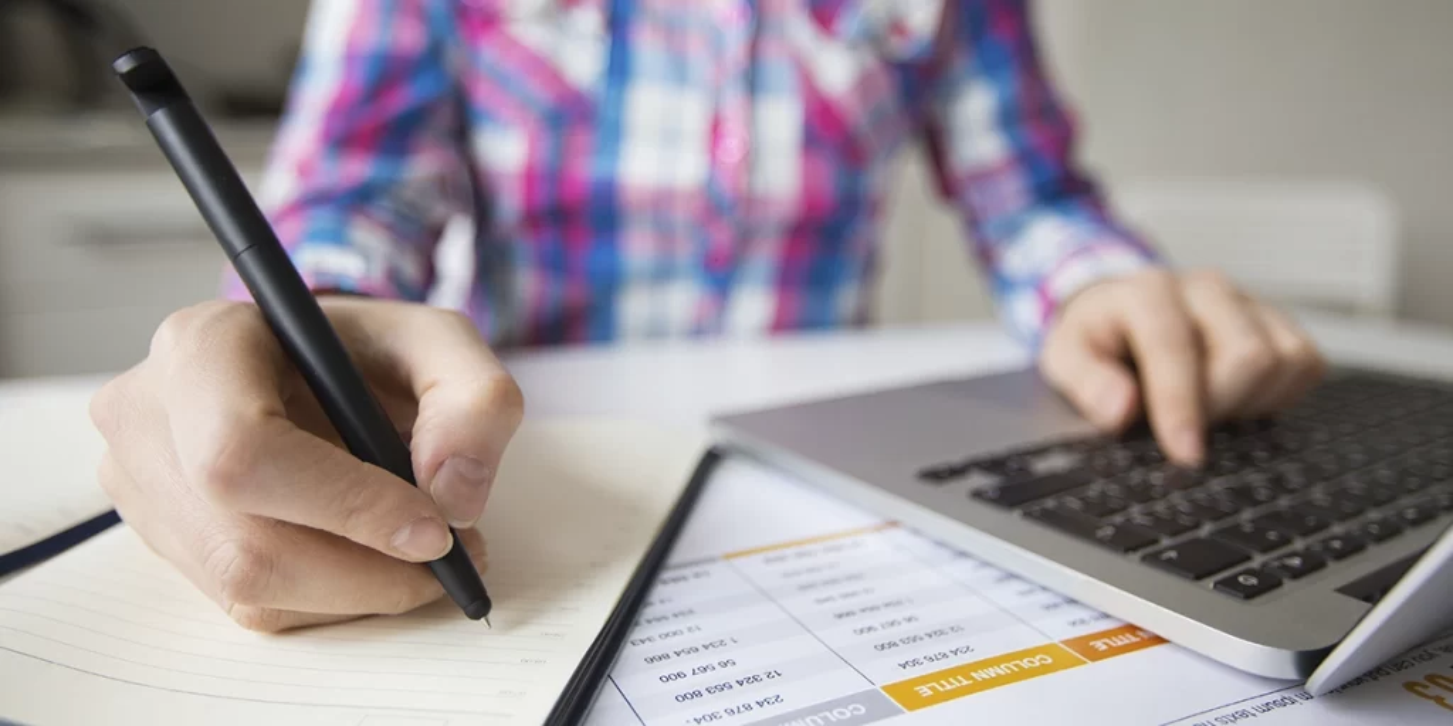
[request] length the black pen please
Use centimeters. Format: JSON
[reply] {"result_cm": 13.5}
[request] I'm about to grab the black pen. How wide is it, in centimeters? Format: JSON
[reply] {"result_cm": 0.9}
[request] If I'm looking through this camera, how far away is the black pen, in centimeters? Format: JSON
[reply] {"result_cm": 23.9}
